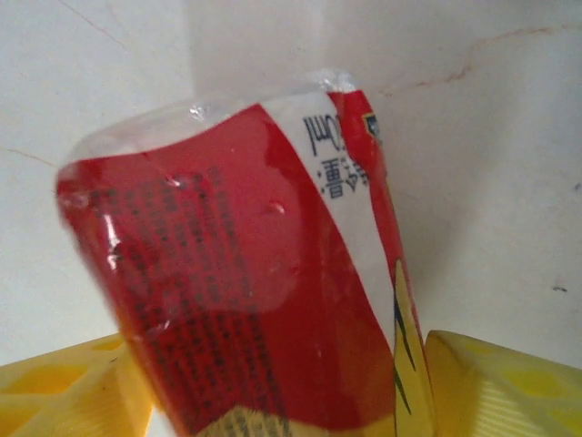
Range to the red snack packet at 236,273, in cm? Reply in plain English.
The range from the camera to the red snack packet at 236,273 is 6.2 centimeters.
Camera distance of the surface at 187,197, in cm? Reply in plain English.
From the viewpoint of this photo, the surface at 187,197 is 6.1 centimeters away.
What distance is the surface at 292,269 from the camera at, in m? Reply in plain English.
From the viewpoint of this photo, the surface at 292,269 is 0.063 meters away.
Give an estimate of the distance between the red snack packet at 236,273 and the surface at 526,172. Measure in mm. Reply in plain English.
The distance from the red snack packet at 236,273 to the surface at 526,172 is 82 millimeters.
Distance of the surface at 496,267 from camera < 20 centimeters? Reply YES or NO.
YES
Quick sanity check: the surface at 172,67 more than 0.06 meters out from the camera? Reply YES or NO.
YES
